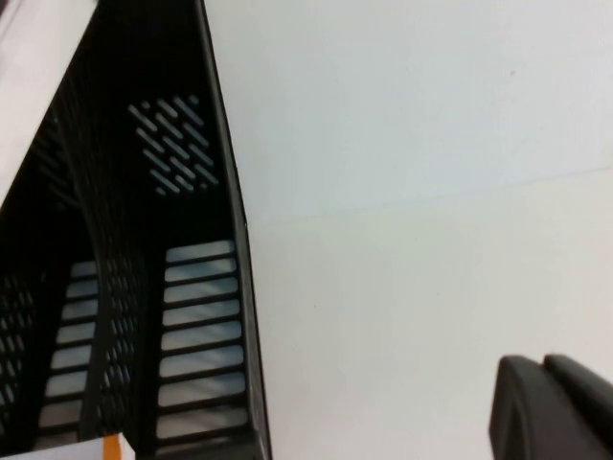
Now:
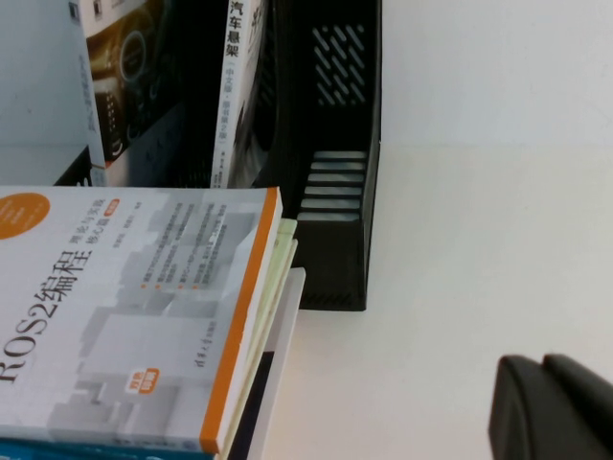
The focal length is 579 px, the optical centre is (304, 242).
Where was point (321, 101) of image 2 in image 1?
[160, 189]
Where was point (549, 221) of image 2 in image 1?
[470, 308]
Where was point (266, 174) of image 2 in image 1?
[100, 362]
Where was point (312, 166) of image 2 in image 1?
[166, 275]
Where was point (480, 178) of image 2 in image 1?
[376, 257]
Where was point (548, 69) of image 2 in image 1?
[429, 115]
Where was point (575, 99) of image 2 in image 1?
[462, 143]
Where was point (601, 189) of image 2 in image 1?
[513, 249]
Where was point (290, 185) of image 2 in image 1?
[141, 325]
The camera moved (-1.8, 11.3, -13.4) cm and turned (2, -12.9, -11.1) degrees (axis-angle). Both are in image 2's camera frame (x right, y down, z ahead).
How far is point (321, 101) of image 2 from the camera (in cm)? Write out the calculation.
Same point in image 1: (160, 189)
Lens distortion: small
Without the rotation = (160, 189) rotated by (-2, 12.9, 11.1) degrees = (303, 197)
Shift in y = 197 − 101 = 96 px
Pixels from centre = 197 − 242 = -45 px
Depth = (focal length × move down − pixels from centre × move ahead) ÷ shift = (579 × 11.3 − (-45) × (-13.4)) ÷ 96 = (6542.7 − 603) ÷ 96 = 5939.7 ÷ 96 = 61.9 cm
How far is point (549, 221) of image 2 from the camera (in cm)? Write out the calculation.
Same point in image 1: (470, 308)
Lens distortion: small
Without the rotation = (470, 308) rotated by (-2, 12.9, 11.1) degrees = (604, 383)
Shift in y = 383 − 221 = 162 px
Pixels from centre = 383 − 242 = 141 px
Depth = (focal length × move down − pixels from centre × move ahead) ÷ shift = (579 × 11.3 − 141 × (-13.4)) ÷ 162 = (6542.7 − (-1889.4)) ÷ 162 = 8432.1 ÷ 162 = 52.1 cm
